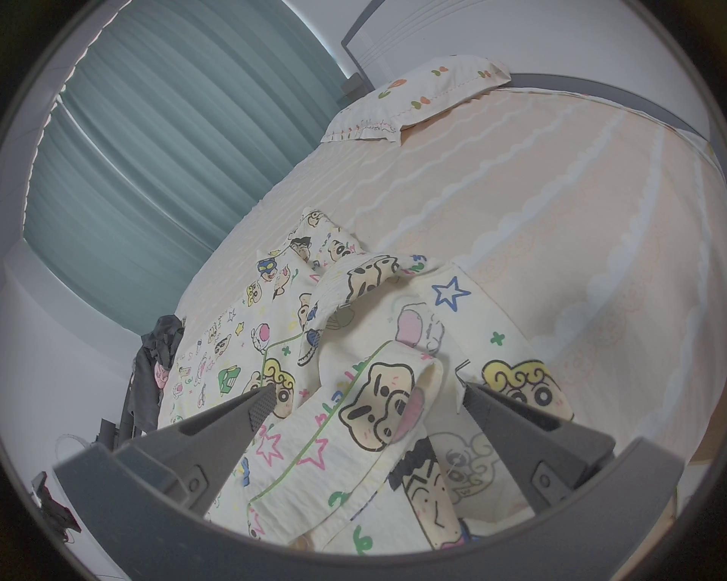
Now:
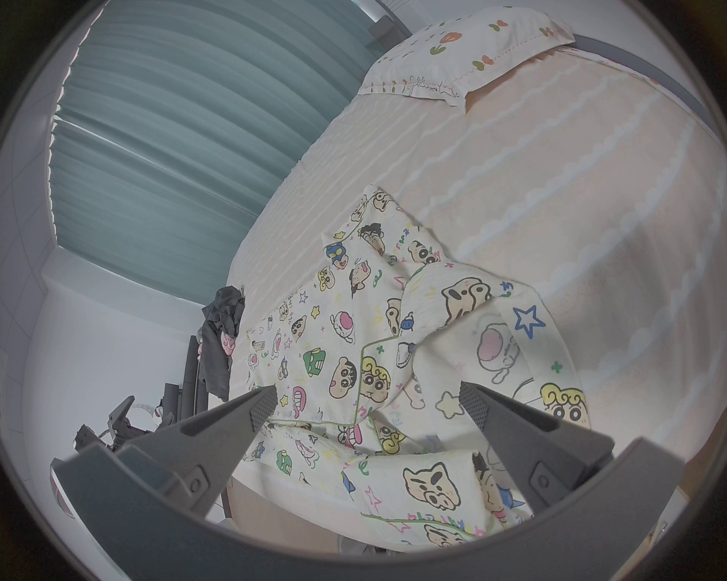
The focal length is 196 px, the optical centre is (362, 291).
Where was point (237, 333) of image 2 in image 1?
[171, 365]
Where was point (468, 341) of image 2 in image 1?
[384, 330]
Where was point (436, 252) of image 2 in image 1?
[351, 246]
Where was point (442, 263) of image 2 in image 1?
[356, 253]
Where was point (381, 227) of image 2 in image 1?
[311, 239]
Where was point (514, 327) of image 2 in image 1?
[434, 304]
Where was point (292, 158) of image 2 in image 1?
[255, 199]
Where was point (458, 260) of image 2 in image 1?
[375, 254]
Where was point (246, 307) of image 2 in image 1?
[184, 337]
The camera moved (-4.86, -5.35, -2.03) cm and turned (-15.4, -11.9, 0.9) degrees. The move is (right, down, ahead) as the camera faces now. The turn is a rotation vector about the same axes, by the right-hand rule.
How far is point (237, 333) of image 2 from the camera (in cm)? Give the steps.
Same point in image 1: (171, 365)
Lens distortion: too large to triangulate
Depth ≈ 68.4 cm
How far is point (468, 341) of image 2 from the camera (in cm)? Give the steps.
Same point in image 1: (384, 330)
Lens distortion: too large to triangulate
Depth ≈ 15.7 cm
